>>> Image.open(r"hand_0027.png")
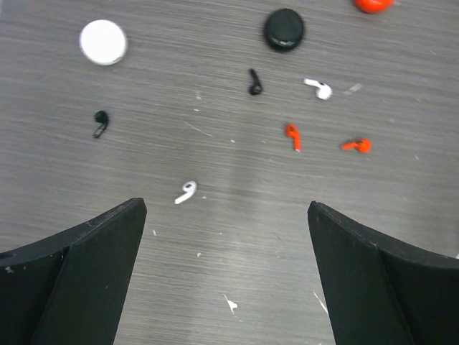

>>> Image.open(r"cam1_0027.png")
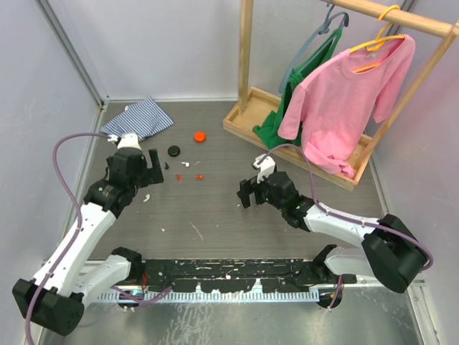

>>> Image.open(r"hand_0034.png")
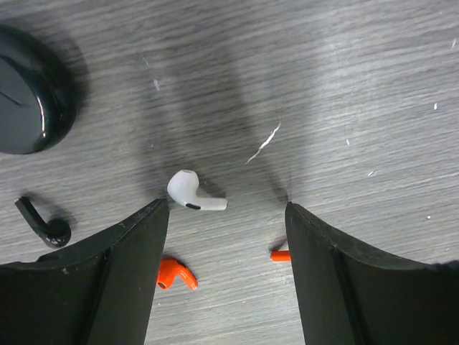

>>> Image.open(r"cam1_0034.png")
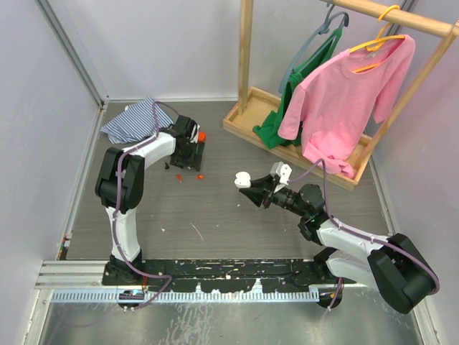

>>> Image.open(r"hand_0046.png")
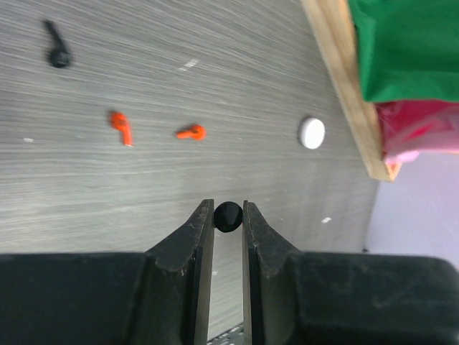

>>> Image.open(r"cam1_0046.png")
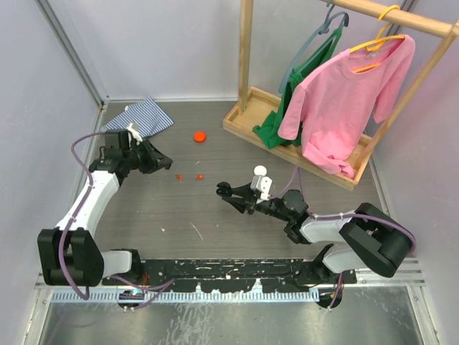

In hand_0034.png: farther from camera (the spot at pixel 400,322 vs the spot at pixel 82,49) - the spot at pixel 82,49
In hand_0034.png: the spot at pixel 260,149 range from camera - 13.7 cm
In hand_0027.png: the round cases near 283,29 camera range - 31.7 cm
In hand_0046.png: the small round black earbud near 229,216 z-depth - 14.2 cm
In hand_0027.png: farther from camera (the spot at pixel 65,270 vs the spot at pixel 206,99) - the spot at pixel 206,99
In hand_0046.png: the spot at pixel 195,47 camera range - 28.8 cm
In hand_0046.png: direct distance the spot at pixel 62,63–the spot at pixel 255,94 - 22.4 cm
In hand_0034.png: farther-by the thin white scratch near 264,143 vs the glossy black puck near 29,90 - 3.7 cm
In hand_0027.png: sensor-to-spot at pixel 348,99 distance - 33.7 cm
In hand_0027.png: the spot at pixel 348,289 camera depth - 10.1 cm
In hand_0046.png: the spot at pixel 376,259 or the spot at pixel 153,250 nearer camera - the spot at pixel 376,259
